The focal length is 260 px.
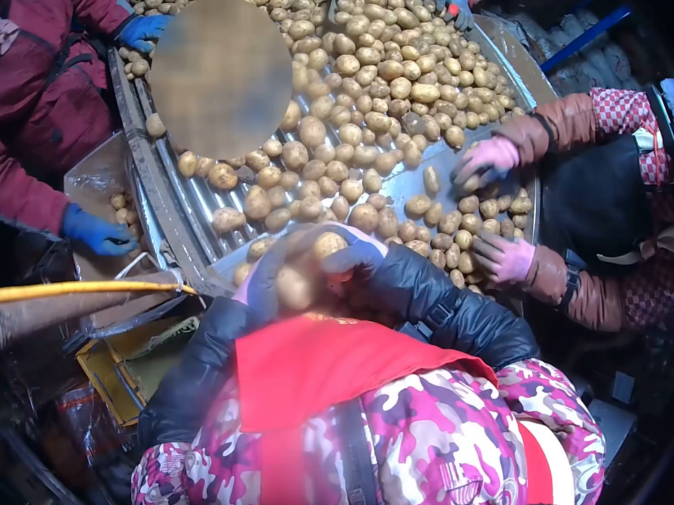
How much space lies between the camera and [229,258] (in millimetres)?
482

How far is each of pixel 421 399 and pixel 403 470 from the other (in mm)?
52

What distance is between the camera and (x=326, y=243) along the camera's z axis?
1.100 ft

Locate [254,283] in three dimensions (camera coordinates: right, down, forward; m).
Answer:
(-0.116, 0.044, 0.359)

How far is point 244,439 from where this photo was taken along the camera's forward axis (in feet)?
0.476

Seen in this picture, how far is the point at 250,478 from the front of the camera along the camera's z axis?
115 millimetres

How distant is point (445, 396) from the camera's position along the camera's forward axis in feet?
0.501

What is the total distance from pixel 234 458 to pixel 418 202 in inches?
19.70

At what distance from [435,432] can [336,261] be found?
9.00 inches

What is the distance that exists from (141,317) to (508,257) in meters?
0.744

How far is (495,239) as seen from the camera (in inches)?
18.28

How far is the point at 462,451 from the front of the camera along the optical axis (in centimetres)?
10.8

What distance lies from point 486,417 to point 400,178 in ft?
1.597

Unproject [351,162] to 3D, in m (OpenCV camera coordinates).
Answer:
(0.030, -0.178, 0.504)

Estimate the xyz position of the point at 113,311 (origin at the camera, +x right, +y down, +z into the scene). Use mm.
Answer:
(-532, 140, 449)

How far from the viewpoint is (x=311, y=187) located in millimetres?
465

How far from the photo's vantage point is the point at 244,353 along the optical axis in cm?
24.2

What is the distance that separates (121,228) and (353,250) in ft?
1.520
